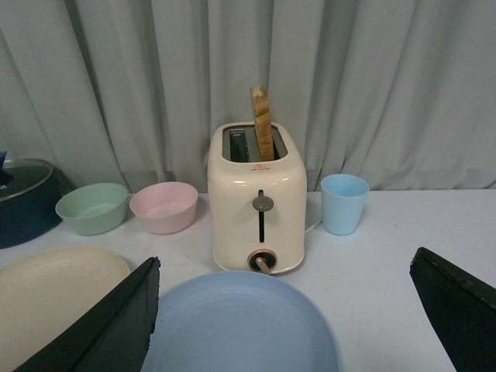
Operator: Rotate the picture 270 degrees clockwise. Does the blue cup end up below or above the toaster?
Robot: Above.
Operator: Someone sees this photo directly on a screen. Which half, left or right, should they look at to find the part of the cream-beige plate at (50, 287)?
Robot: Left.
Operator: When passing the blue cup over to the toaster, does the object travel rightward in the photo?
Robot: No.
